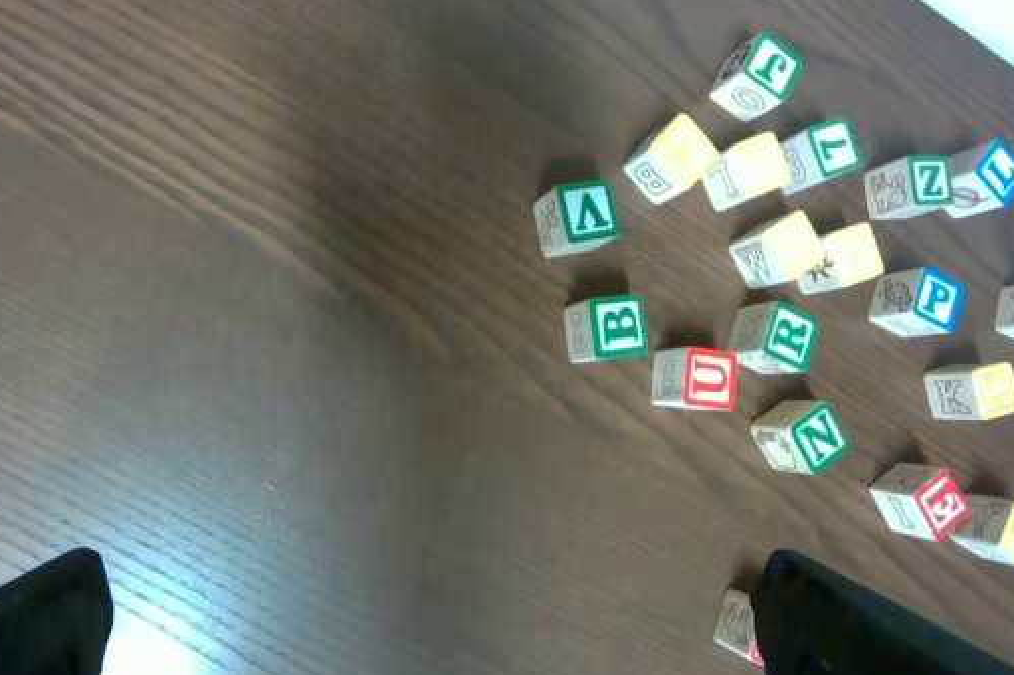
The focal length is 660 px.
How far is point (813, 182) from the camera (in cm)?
36.6
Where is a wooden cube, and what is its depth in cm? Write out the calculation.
Position in the image: (972, 393)
Edges: (970, 367), (974, 419)
Span in the image = sqrt((974 - 970)^2 + (419 - 367)^2) = 52 px
Real span ≈ 3.0 cm
Distance from the camera = focal length * real span / span in the image = 660 * 3.0 / 52 = 38.1 cm
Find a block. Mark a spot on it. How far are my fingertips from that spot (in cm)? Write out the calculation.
Where the fingertips would meet: pixel (420, 589), depth ≈ 9.5 cm
Block: pixel (667, 166), depth ≈ 33.8 cm
Ahead = object depth - fingertip depth = 33.8 - 9.5 = 24.3 cm
Right of the fingertips ≈ 12.5 cm
Down from the fingertips ≈ -13.2 cm
Total distance = sqrt(ahead^2 + right^2 + down^2) = sqrt(24.3^2 + 12.5^2 + (-13.2)^2) = 30.3 cm
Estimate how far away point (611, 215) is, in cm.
32.8
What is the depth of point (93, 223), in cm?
30.5
